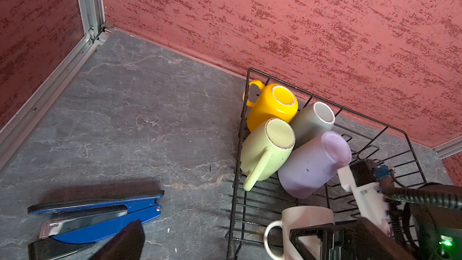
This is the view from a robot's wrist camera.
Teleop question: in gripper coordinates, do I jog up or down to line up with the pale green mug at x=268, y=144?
down
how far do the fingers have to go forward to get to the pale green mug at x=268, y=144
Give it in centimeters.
approximately 22.1 cm
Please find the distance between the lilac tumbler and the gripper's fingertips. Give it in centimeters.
approximately 28.5 cm
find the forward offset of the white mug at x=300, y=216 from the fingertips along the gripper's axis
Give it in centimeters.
approximately 16.0 cm
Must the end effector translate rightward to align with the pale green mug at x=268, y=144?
yes
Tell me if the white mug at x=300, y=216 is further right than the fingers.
yes
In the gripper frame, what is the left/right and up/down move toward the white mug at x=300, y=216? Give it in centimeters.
8.2 cm to the right, 19.4 cm down
